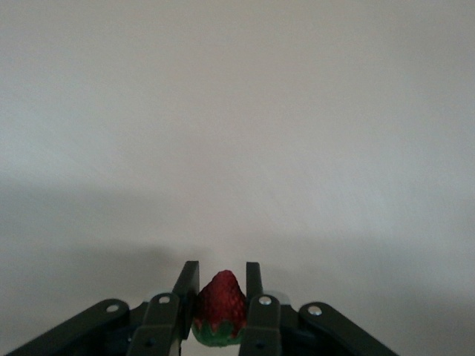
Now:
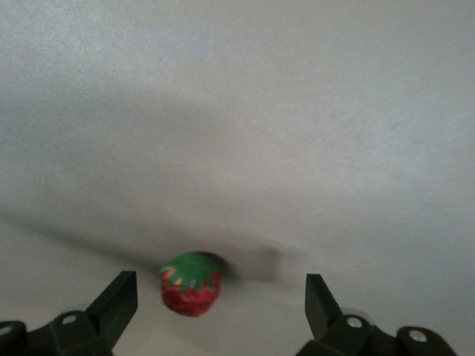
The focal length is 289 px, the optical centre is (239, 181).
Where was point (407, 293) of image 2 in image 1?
out of view
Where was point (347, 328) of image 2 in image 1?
on the gripper
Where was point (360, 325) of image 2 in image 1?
on the gripper
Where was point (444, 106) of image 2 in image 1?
[314, 267]
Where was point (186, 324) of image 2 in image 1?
out of view
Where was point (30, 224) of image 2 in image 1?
out of view
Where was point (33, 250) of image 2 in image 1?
out of view
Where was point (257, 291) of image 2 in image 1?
out of view
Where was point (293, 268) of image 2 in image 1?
out of view
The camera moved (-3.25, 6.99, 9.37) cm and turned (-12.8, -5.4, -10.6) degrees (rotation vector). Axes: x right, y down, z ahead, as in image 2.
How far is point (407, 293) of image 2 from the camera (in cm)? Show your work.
Same point in image 1: out of view, so can't triangulate
Depth ≈ 16.8 cm
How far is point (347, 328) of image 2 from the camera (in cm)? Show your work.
Same point in image 1: it moves with the camera, so can't triangulate
Depth ≈ 10.2 cm
